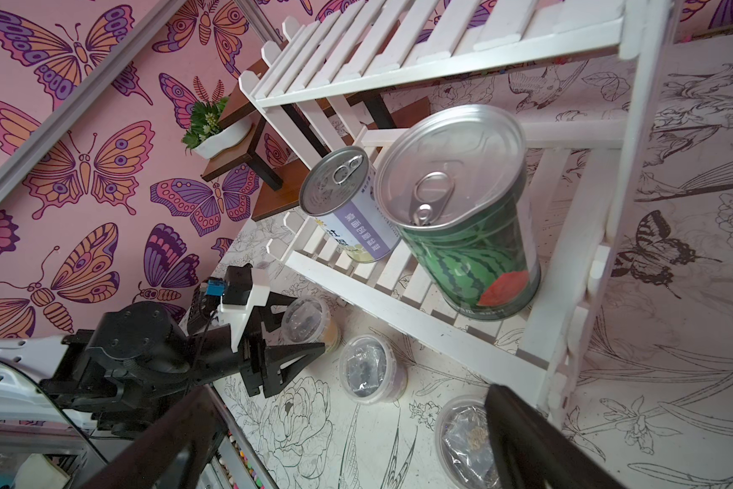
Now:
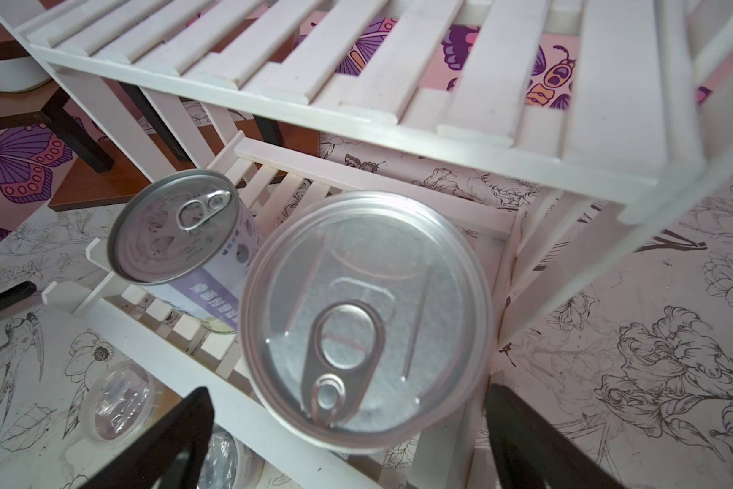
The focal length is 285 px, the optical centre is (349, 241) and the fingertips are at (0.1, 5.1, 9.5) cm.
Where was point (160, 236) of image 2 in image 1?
[325, 190]
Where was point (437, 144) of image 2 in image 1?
[476, 57]
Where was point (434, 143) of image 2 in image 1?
[474, 58]
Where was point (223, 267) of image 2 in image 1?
[363, 202]
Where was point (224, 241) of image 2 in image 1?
[361, 183]
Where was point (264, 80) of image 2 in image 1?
[374, 66]
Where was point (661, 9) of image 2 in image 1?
out of view
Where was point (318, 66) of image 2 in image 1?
[404, 43]
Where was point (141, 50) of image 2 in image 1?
[308, 79]
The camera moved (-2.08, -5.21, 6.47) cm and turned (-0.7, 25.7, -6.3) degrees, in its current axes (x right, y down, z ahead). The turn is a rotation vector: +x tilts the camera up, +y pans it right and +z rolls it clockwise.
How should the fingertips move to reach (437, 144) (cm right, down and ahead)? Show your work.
Match in image 1: (476, 57)
Lens distortion: small
Without the rotation = (476, 57) rotated by (0.7, -25.7, 6.3) degrees = (359, 78)
Disparity in x = 359 - 437 = -78 px
Pixels from centre = 359 - 349 = 10 px
Depth = (focal length * move right - pixels from centre * move ahead) / disparity = (285 * (-2.08) - 10 * 6.47) / (-78) = (-592.8 - 64.7) / (-78) = -657.5 / (-78) = 8.4 cm
Right of the camera ~ 2.6 cm
Down from the camera ~ -2.7 cm
Offset = (right, down, depth) - fingertips = (2.6, -2.7, 8.4) - (0.1, 5.1, 9.5) = (2.5, -7.8, -1.1) cm
Between the fingers? no
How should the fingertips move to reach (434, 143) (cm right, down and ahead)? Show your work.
Match in image 1: (474, 58)
Lens distortion: small
Without the rotation = (474, 58) rotated by (0.7, -25.7, 6.3) degrees = (357, 78)
Disparity in x = 357 - 434 = -77 px
Pixels from centre = 357 - 349 = 8 px
Depth = (focal length * move right - pixels from centre * move ahead) / disparity = (285 * (-2.08) - 8 * 6.47) / (-77) = (-592.8 - 51.76) / (-77) = -644.56 / (-77) = 8.4 cm
Right of the camera ~ 2.5 cm
Down from the camera ~ -2.7 cm
Offset = (right, down, depth) - fingertips = (2.5, -2.7, 8.4) - (0.1, 5.1, 9.5) = (2.4, -7.8, -1.1) cm
Between the fingers? no
